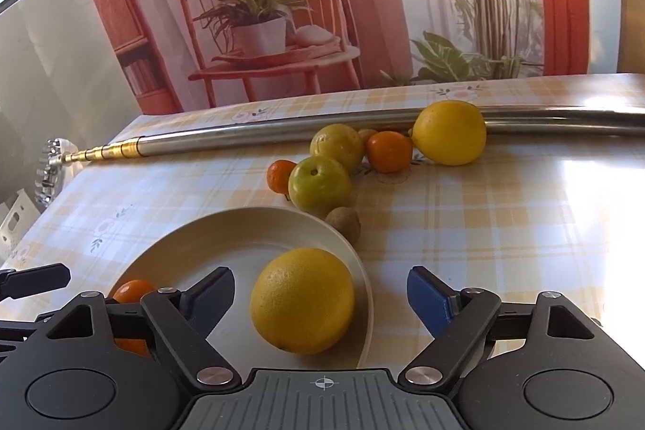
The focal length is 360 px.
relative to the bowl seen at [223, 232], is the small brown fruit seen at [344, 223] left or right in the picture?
right

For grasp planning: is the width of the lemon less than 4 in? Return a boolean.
true

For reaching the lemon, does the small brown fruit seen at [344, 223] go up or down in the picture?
down

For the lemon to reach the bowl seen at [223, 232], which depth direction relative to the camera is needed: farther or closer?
farther

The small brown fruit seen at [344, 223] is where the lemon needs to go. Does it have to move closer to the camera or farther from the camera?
farther

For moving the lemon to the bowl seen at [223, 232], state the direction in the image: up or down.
up

